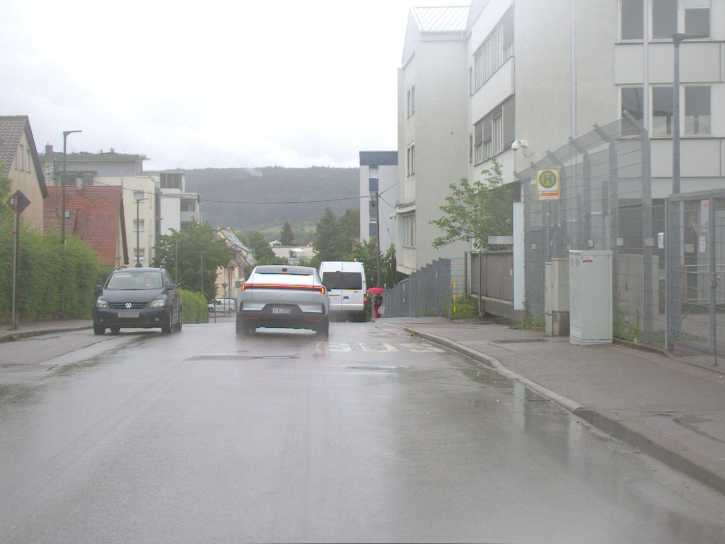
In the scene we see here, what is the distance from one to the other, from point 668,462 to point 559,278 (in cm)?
1810

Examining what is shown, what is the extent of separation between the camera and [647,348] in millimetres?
23206

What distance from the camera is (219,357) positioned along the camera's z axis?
77.6 ft

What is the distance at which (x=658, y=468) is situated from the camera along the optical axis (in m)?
11.5

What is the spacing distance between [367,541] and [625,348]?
52.3ft

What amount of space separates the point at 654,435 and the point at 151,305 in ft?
79.2

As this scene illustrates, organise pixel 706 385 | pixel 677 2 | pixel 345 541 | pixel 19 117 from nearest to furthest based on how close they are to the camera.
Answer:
pixel 345 541, pixel 706 385, pixel 677 2, pixel 19 117

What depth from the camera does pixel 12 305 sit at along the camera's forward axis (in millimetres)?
39424

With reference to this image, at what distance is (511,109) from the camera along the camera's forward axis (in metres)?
64.9

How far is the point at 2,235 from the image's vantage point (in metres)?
38.4

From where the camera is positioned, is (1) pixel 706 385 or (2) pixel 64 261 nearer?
(1) pixel 706 385

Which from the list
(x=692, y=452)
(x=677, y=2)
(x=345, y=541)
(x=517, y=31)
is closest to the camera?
(x=345, y=541)

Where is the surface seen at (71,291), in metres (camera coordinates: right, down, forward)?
(-9.34, 0.63, 49.84)

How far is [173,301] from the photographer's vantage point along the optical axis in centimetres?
3587

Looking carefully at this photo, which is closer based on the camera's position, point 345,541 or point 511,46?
point 345,541

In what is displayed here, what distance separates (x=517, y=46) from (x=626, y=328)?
39595 mm

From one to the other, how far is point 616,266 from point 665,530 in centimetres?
1609

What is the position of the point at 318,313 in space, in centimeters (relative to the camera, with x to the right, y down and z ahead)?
(-91, 85, 3186)

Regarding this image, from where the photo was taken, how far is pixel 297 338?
99.6 feet

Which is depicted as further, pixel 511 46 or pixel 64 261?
pixel 511 46

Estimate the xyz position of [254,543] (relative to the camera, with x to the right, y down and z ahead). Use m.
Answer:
(-0.57, 1.42, 8.20)

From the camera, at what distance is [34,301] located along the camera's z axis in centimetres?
4309

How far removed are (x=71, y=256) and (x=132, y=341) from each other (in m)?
14.0
